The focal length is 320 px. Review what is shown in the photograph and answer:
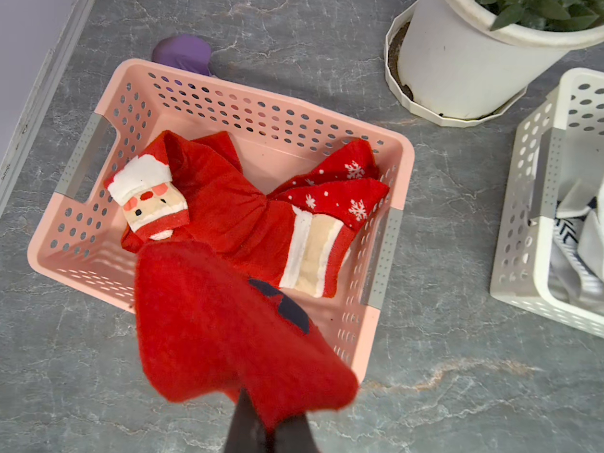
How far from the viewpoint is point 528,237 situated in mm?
322

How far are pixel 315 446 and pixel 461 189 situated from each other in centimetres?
36.9

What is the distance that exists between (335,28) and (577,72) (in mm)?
254

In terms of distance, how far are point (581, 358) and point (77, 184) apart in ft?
1.671

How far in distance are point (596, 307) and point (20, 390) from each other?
554 millimetres

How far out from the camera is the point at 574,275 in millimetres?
328

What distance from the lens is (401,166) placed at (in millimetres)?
296

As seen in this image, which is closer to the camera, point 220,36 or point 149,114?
point 149,114

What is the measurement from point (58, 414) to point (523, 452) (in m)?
0.445

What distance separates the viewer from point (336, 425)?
326 millimetres

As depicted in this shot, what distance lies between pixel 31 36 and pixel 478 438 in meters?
0.690

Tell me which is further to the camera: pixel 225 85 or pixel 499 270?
pixel 499 270

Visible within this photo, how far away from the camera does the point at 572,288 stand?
33.0 centimetres

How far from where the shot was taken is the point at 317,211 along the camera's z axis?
0.322m

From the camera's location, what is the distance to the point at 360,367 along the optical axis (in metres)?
0.257

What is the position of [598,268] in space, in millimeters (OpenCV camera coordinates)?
(253, 33, 319)

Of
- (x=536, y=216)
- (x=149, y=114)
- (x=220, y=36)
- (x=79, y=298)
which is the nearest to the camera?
(x=536, y=216)

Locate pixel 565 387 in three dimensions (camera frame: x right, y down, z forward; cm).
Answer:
(24.6, 14.1, 35.0)

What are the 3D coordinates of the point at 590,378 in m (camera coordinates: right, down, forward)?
(0.270, 0.134, 0.354)

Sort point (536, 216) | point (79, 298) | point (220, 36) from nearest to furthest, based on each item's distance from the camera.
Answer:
point (536, 216) < point (79, 298) < point (220, 36)

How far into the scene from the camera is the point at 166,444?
308 mm

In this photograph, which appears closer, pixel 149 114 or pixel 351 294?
pixel 351 294

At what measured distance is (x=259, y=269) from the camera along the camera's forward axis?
0.316 metres
